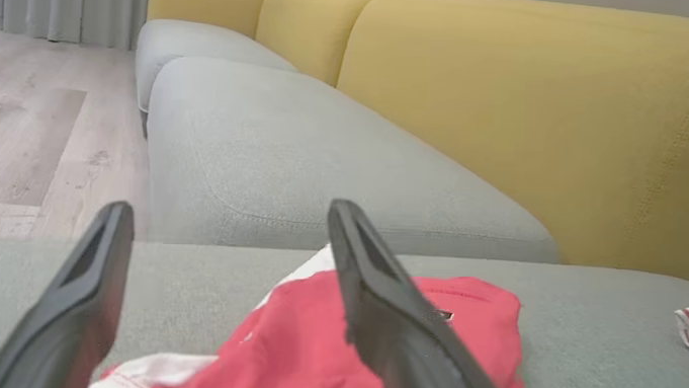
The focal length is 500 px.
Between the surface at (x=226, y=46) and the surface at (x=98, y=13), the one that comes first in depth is the surface at (x=226, y=46).
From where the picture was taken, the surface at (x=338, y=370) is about 11 inches away.
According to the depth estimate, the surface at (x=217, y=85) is 44 inches from the camera.
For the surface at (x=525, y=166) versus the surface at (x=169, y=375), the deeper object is the surface at (x=525, y=166).
